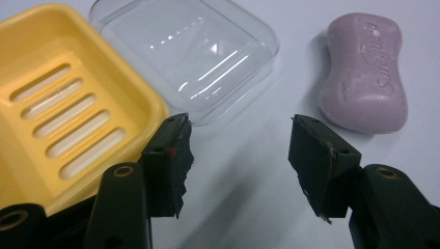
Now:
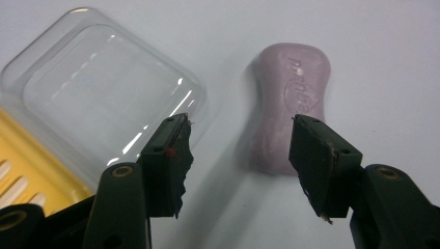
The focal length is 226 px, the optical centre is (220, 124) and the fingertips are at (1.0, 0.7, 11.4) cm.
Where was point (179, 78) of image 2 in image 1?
[247, 38]
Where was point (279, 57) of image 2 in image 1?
[355, 20]
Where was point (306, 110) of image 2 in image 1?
[384, 64]
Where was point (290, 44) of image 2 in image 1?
[364, 13]
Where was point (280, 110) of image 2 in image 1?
[357, 61]
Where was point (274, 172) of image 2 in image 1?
[345, 122]
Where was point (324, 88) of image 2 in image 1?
[398, 50]
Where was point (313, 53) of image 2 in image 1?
[389, 21]
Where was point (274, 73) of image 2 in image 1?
[350, 32]
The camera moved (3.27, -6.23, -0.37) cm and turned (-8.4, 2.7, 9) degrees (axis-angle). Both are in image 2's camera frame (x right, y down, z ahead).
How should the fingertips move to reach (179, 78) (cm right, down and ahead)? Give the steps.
Same point in image 1: (247, 38)
Lens distortion: small
Corrected for the turn = (247, 38) rotated by (8.4, -2.7, -9) degrees = (220, -5)
Parallax in y = -5 - 78 = -83 px
Pixels from centre = -5 - 124 = -129 px
Depth = (focal length * move down - pixels from centre * move ahead) / parallax = (226 * (-6.23) - (-129) * (-0.37)) / (-83) = (-1407.98 - 47.73) / (-83) = -1455.71 / (-83) = 17.5 cm
Right of the camera = (x - centre x) * depth / focal length = (179 - 220) * 17.5 / 226 = -3.2 cm
Down from the camera = (y - centre y) * depth / focal length = (78 - 124) * 17.5 / 226 = -3.6 cm
From the fingertips = (right, down, depth) - fingertips = (-3.2, -3.6, 17.5) - (1.0, 0.7, 11.4) = (-4.2, -4.3, 6.1) cm
Between the fingers? no
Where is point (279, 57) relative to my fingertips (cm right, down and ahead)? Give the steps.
Same point in image 1: (355, 20)
Lens distortion: small
Corrected for the turn = (355, 20) rotated by (8.4, -2.7, -9) degrees = (331, -41)
Parallax in y = -41 - 57 = -98 px
Pixels from centre = -41 - 124 = -165 px
Depth = (focal length * move down - pixels from centre * move ahead) / parallax = (226 * (-6.23) - (-165) * (-0.37)) / (-98) = (-1407.98 - 61.05) / (-98) = -1469.03 / (-98) = 15.0 cm
Right of the camera = (x - centre x) * depth / focal length = (279 - 220) * 15.0 / 226 = 3.9 cm
Down from the camera = (y - centre y) * depth / focal length = (57 - 124) * 15.0 / 226 = -4.4 cm
From the fingertips = (right, down, depth) - fingertips = (3.9, -4.4, 15.0) - (1.0, 0.7, 11.4) = (2.9, -5.1, 3.6) cm
Between the fingers? no
